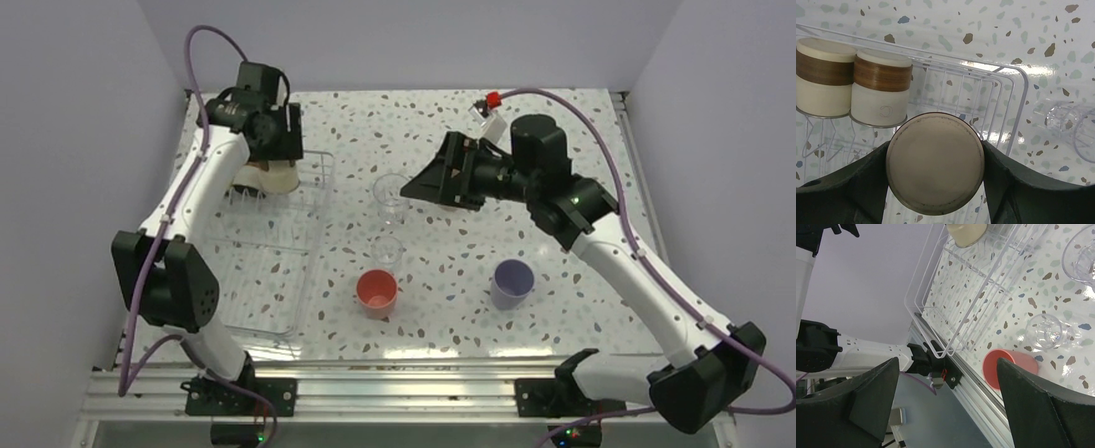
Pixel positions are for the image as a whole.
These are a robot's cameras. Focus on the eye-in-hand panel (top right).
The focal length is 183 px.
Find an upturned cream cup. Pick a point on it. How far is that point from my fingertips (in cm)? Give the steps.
Where the fingertips would meet: pixel (938, 143), depth ≈ 14.8 cm
Upturned cream cup: pixel (935, 159), depth ≈ 11.4 cm
Ahead = object depth − fingertip depth = 11.4 − 14.8 = -3.4 cm
Right of the fingertips ≈ 0.0 cm
Down from the fingertips ≈ 0.4 cm
Straight-line distance = √(ahead² + right² + down²) = √((-3.4)² + 0.0² + 0.4²) = 3.4 cm
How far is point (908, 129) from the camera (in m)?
0.111
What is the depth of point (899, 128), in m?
0.113
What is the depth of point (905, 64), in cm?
21.4
